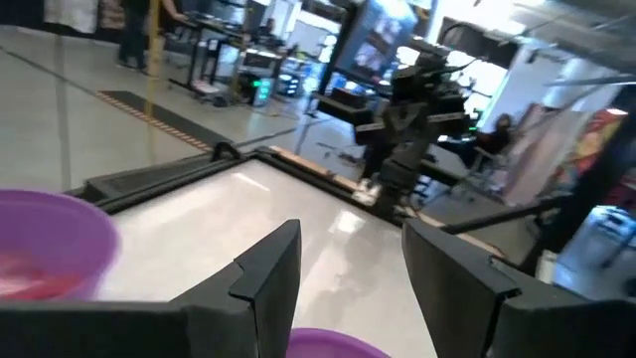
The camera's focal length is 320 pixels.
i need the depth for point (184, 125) 3.38m
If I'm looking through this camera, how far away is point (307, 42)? 4.94m
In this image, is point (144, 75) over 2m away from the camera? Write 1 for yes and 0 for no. 1
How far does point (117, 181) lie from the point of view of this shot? 1.03m
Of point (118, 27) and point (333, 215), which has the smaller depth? Point (333, 215)
